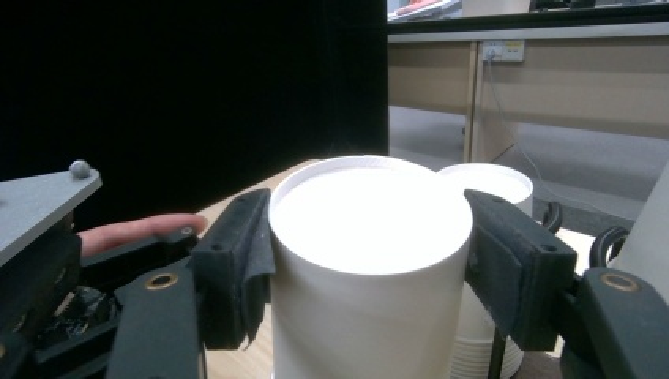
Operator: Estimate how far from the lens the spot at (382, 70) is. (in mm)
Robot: Somewhere near 1148 millimeters.
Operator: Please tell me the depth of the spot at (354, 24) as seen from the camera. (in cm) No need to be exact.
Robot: Approximately 102 centimeters.
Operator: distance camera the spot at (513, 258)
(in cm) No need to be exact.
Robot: About 7 centimeters from the camera.
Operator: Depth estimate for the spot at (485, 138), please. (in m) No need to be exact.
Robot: The depth is 1.52 meters.
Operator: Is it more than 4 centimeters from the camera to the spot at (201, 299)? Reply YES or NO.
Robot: YES
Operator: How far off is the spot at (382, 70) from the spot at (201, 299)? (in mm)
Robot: That's roughly 1182 millimeters.
